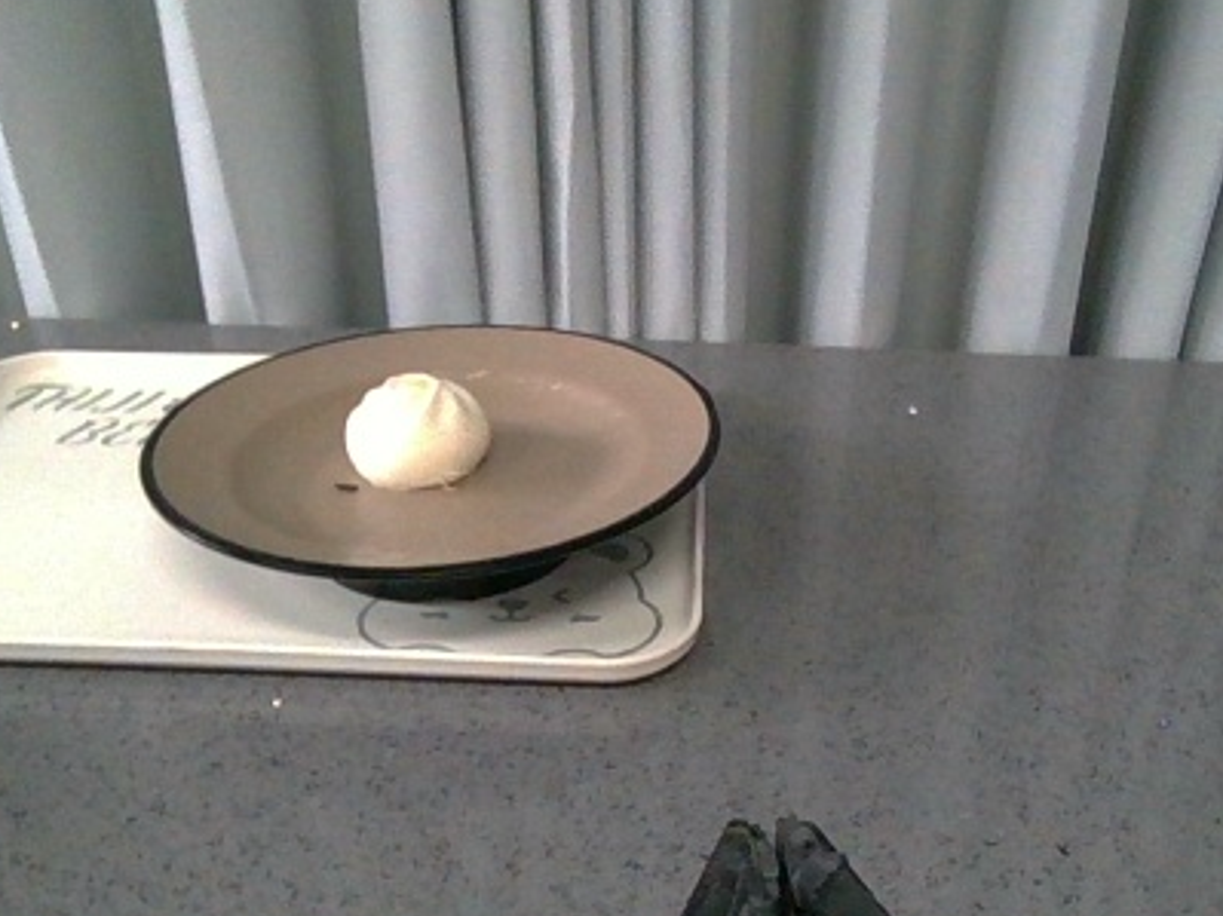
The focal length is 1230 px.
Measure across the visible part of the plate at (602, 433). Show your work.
True span ≈ 21.2 cm
Edges: (142, 462), (709, 462)
Span in pixels = 709 - 142 = 567 px
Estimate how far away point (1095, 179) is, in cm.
63.2
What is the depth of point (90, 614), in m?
0.445
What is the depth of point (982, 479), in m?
0.557
